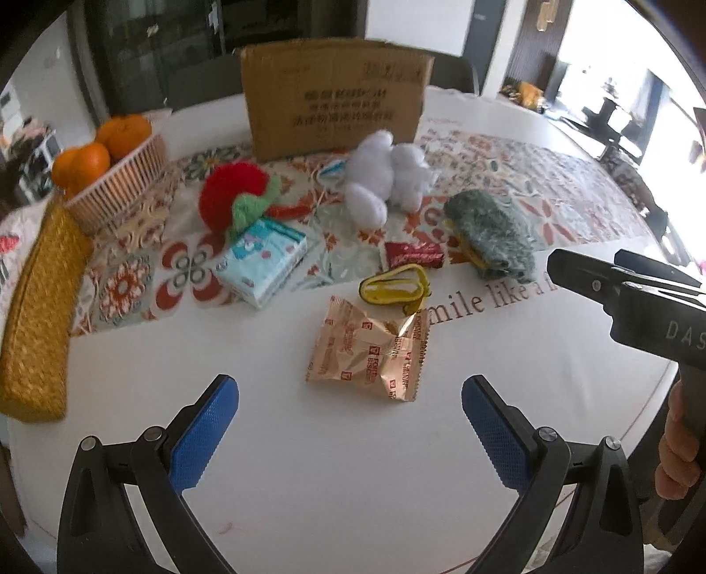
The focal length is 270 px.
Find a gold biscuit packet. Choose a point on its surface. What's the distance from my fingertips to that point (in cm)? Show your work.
Where the fingertips would meet: at (349, 371), depth: about 13.1 cm
Gold biscuit packet: at (371, 353), depth: about 17.4 cm
Ahead = object depth - fingertip depth = 17.4 - 13.1 = 4.3 cm
Right of the fingertips: about 1.4 cm
Down from the fingertips: about 0.0 cm
Distance = sqrt(ahead^2 + right^2 + down^2) = sqrt(4.3^2 + 1.4^2 + 0.0^2) = 4.5 cm
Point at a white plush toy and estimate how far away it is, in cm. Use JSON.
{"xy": [381, 172], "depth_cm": 24.7}
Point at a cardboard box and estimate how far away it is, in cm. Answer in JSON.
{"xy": [312, 94], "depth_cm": 24.9}
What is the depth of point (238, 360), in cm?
19.7
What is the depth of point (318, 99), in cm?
25.6
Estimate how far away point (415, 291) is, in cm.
21.3
